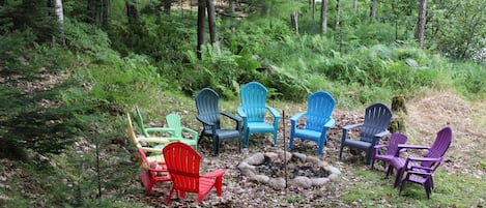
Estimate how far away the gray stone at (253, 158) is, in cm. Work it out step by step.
Endpoints: (245, 162), (263, 154)
Physical span ≈ 26.6 cm
Apparent span = √((263 - 245)² + (162 - 154)²) = 20 px
Focal length ≈ 440 px
Depth = focal length × physical span / apparent span = 440 × 26.6 / 20 = 585.2 cm
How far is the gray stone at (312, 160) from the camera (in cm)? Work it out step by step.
Endpoints: (306, 158), (321, 162)
Physical span ≈ 21.1 cm
Apparent span = √((321 - 306)² + (162 - 158)²) = 16 px
Depth = focal length × physical span / apparent span = 440 × 21.1 / 16 = 580.2 cm
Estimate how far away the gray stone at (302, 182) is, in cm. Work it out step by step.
Endpoints: (290, 180), (312, 184)
Physical span ≈ 26.4 cm
Apparent span = √((312 - 290)² + (184 - 180)²) = 22 px
Depth = focal length × physical span / apparent span = 440 × 26.4 / 22 = 528.0 cm
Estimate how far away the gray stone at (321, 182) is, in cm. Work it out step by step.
Endpoints: (311, 181), (329, 180)
Physical span ≈ 22.3 cm
Apparent span = √((329 - 311)² + (181 - 180)²) = 18 px
Depth = focal length × physical span / apparent span = 440 × 22.3 / 18 = 545.1 cm
